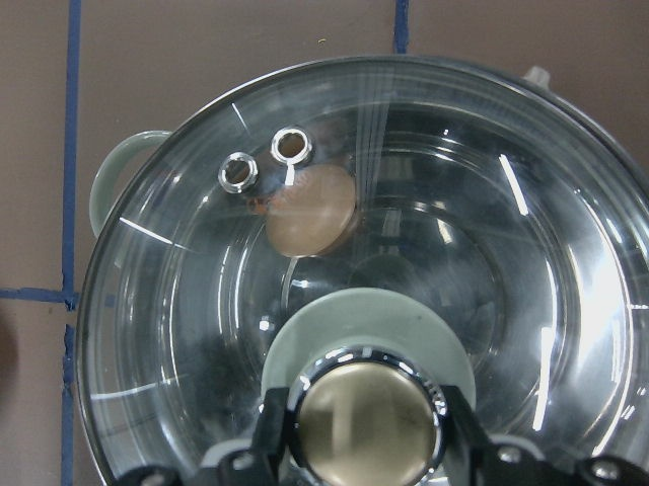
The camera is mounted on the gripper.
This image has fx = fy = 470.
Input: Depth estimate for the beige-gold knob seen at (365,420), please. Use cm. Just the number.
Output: 12.7
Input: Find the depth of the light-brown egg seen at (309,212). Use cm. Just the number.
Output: 25.4
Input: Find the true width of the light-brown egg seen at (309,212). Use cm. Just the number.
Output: 5.6
